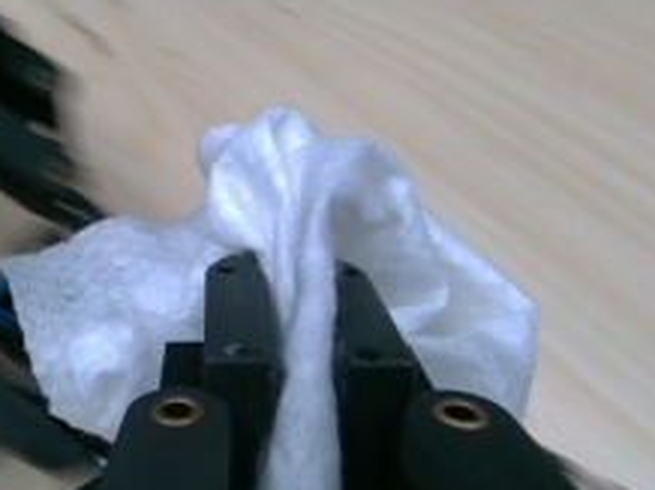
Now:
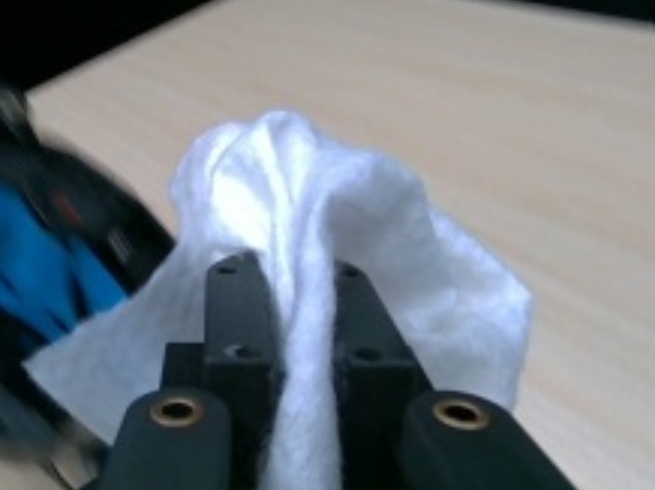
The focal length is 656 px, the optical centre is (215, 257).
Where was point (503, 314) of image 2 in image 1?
moved
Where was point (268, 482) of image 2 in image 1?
moved
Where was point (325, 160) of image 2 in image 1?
moved
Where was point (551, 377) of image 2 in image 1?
out of view
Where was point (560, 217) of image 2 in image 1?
out of view
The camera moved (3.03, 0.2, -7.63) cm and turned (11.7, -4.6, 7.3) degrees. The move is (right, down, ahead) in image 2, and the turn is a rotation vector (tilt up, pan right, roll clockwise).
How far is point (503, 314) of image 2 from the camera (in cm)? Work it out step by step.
Same point in image 1: it moved, so can't triangulate
Depth ≈ 11.3 cm
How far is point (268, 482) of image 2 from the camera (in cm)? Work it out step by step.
Same point in image 1: it moved, so can't triangulate
Depth ≈ 7.4 cm
